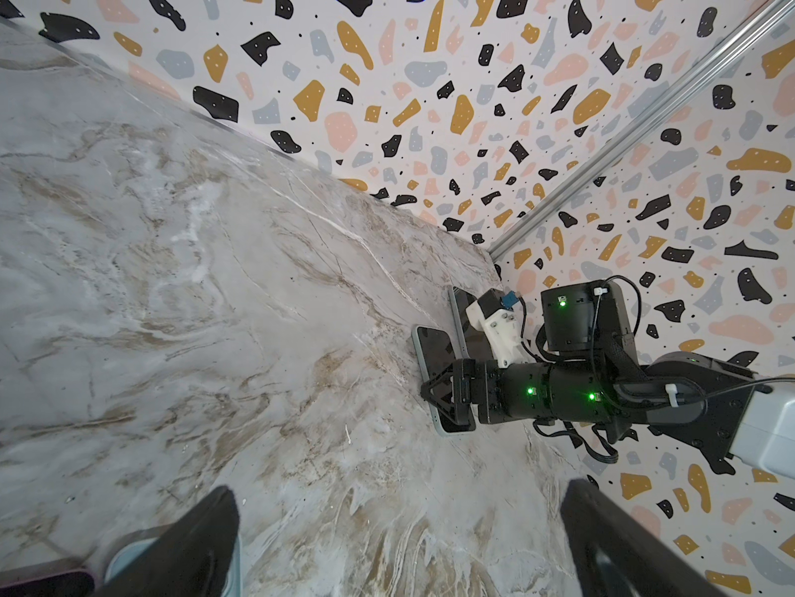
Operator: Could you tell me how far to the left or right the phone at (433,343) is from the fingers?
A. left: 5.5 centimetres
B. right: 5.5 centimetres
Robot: B
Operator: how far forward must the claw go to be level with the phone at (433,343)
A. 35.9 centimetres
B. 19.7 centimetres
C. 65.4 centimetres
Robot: A
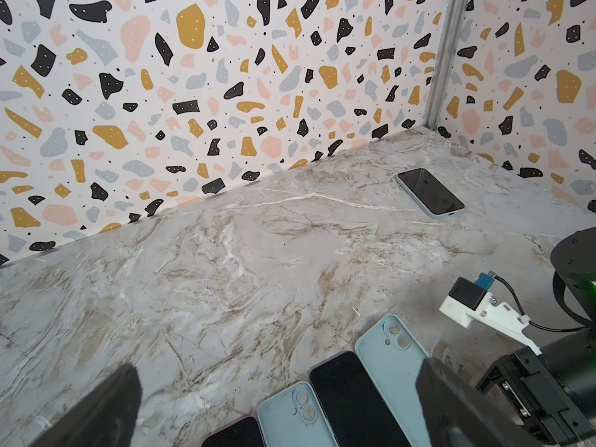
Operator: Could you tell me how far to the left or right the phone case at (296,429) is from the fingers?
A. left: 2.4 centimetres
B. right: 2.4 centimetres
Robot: B
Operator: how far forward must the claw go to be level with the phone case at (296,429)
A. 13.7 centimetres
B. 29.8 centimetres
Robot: A
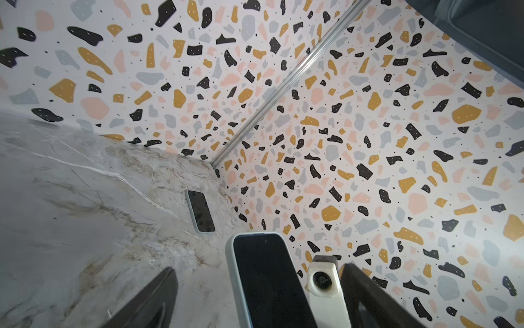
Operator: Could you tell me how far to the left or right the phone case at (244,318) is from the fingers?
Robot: Left: 0.9 centimetres
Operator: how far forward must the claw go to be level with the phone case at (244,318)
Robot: 1.0 centimetres
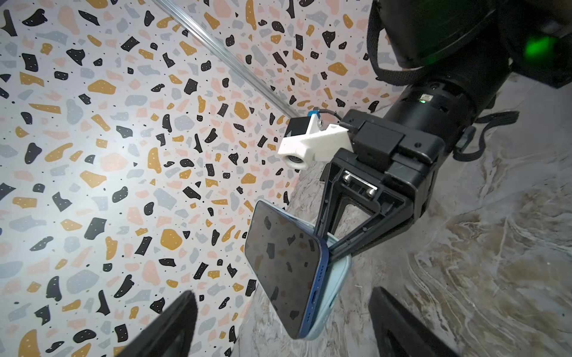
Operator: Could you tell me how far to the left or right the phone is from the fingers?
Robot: Right: 0.6 centimetres
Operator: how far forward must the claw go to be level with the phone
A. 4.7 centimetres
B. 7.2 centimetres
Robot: B
